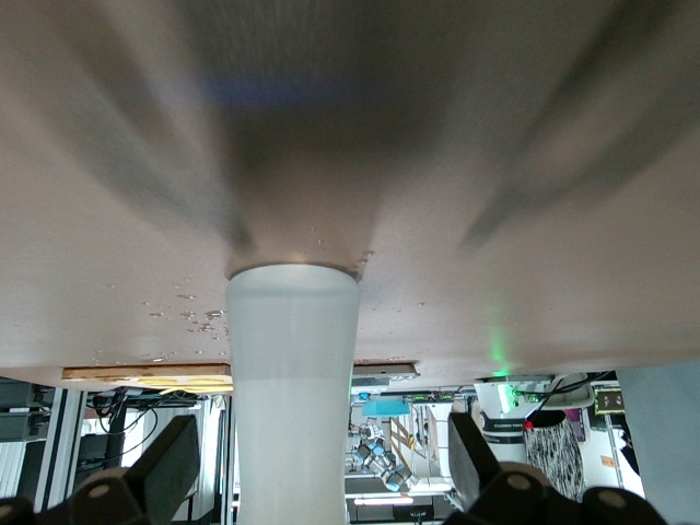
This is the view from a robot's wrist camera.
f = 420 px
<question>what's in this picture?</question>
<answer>it's an upside-down view from a gripper camera of a pale, frosted-looking cylinder on a shiny tabletop, with a cluttered workspace behind it.</answer>
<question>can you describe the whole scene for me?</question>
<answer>the view is flipped, so a glossy table surface fills the top with a whitish cylinder against it and some small droplets nearby. dark gripper fingers poke in from the bottom on both sides. behind them there's a busy lab-like room with metal framing, cables and a white robot arm.</answer>
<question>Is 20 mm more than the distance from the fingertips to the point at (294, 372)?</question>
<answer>no</answer>
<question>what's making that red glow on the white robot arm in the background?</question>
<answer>the glow on the white arm is actually green, and it looks like a light on the arm itself.</answer>
